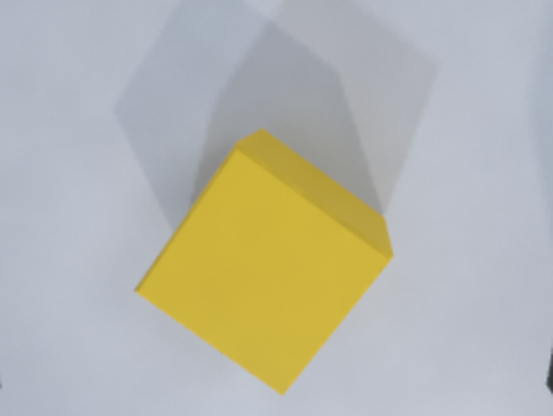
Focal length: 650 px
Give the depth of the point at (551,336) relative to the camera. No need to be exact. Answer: Around 20 cm.
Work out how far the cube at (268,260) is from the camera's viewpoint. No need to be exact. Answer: Around 16 cm.
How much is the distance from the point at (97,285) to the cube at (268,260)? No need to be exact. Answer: Around 8 cm.
